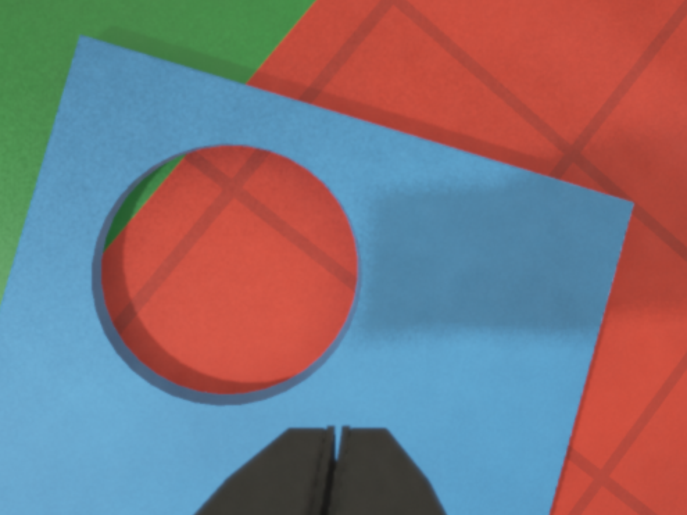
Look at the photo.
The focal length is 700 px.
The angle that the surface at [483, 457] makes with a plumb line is 90°.
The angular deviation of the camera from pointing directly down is 8°.
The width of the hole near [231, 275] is 5.5 cm.
